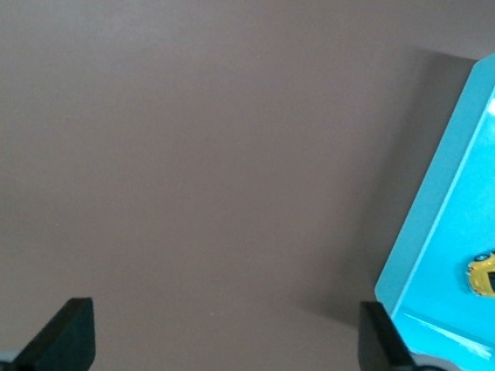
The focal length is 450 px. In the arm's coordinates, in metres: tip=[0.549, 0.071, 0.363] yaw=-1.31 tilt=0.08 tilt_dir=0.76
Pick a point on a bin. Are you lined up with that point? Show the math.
Bin: at (421, 228)
Going straight down, the gripper lands at: (260, 183)
Offset right in the picture ≈ 0.166 m
Offset up in the picture ≈ -0.038 m
Picture right, in the arm's axes = (cos(yaw), sin(yaw)) = (cos(-1.31), sin(-1.31)) = (0.258, -0.966)
Picture up, in the arm's axes = (-sin(yaw), cos(yaw)) = (0.966, 0.258)
Move = offset right * picture right + offset up * picture up = 0.166 * (0.258, -0.966) + (-0.038) * (0.966, 0.258) = (0.006, -0.170) m
Target = tip + move = (0.549, 0.071) + (0.006, -0.170) = (0.555, -0.099) m
Length of the move = sqrt(0.006^2 + (-0.170)^2) = 0.170 m
Lined up (within 0.02 m)? 0.170 >= 0.02, so no
